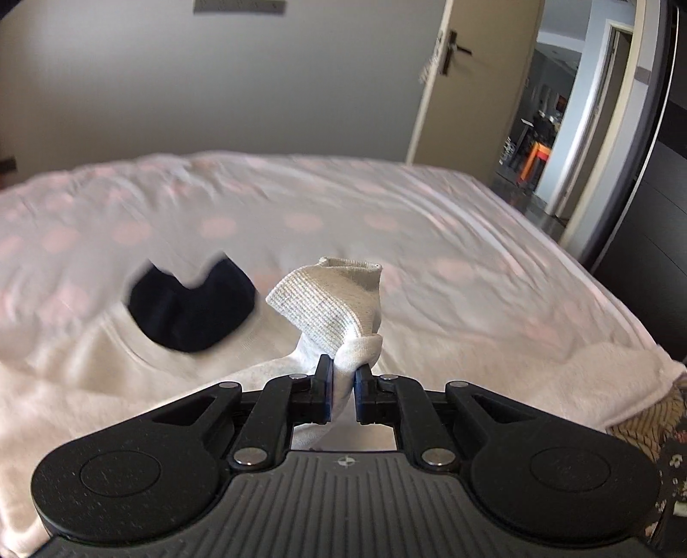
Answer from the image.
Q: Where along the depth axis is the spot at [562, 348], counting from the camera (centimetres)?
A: 42.0 cm
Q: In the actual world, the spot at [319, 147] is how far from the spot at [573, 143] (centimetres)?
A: 236.3 cm
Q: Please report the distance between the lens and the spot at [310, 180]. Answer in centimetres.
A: 72.5 cm
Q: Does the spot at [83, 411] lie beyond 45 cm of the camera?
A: no
